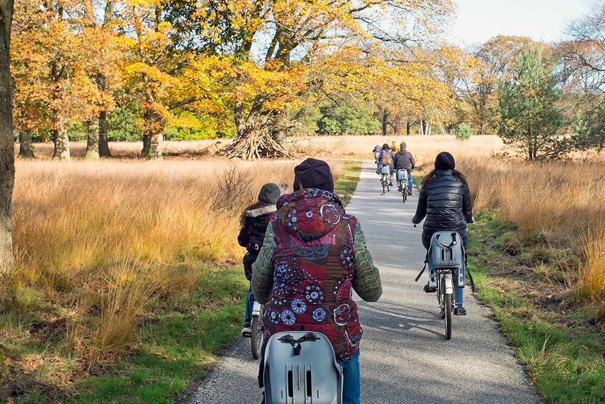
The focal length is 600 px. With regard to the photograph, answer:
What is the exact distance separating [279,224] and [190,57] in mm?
9168

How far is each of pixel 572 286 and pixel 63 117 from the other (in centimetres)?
2335

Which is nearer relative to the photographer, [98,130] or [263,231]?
[263,231]

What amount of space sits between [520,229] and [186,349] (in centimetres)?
763

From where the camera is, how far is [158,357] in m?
6.11

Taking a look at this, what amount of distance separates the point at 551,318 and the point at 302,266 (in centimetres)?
506

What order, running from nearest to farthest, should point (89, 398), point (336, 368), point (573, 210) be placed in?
point (336, 368) → point (89, 398) → point (573, 210)

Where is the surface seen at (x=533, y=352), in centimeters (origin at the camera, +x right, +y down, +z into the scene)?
(231, 150, 586)

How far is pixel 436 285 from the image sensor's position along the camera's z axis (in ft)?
23.9

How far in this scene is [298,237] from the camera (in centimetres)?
305

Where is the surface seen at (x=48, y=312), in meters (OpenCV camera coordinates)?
(-2.80, 1.22, 7.05)

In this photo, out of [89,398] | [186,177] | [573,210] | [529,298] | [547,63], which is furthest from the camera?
[547,63]

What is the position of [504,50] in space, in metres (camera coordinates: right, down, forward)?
(26.52, -19.85, 76.63)

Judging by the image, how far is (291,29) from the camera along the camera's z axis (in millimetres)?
28481

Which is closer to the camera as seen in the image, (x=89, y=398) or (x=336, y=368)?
(x=336, y=368)

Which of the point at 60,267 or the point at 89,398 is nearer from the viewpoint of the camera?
the point at 89,398

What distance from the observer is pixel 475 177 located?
64.4 feet

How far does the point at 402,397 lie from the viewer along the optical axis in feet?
16.5

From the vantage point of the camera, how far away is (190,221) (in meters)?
10.8

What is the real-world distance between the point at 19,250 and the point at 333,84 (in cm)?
2219

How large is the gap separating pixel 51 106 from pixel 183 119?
622 centimetres

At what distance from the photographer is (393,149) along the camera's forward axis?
73.8ft

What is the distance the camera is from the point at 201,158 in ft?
104
